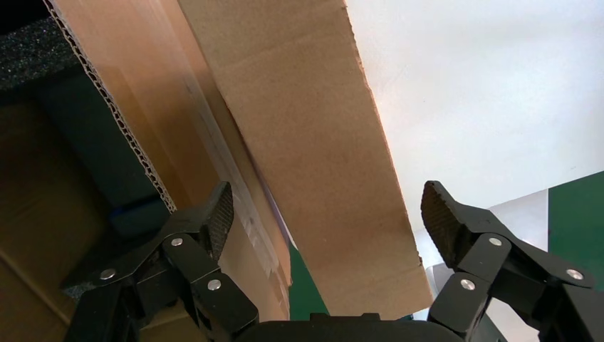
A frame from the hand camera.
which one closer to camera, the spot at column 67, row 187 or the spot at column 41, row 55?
The spot at column 41, row 55
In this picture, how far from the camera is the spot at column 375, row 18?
About 330 mm
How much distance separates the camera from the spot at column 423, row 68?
About 359 mm
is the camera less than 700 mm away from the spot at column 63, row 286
Yep
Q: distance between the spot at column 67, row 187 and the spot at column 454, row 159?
About 548 mm
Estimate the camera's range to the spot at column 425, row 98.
About 375 mm
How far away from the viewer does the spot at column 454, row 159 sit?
About 413 mm
